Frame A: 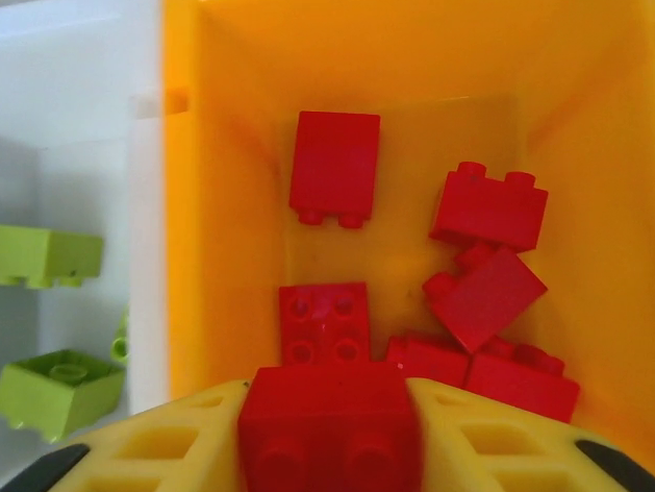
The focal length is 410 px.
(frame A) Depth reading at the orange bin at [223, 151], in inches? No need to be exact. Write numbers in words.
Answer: four inches
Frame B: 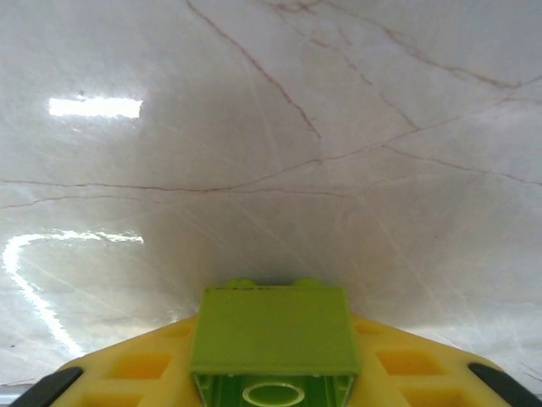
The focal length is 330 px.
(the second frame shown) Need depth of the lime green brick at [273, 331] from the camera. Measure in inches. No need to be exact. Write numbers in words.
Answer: three inches
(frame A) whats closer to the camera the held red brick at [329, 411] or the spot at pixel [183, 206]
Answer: the held red brick at [329, 411]
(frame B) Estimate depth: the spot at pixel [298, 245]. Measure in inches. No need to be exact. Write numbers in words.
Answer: three inches
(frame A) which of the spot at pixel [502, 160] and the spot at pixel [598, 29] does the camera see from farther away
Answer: the spot at pixel [502, 160]
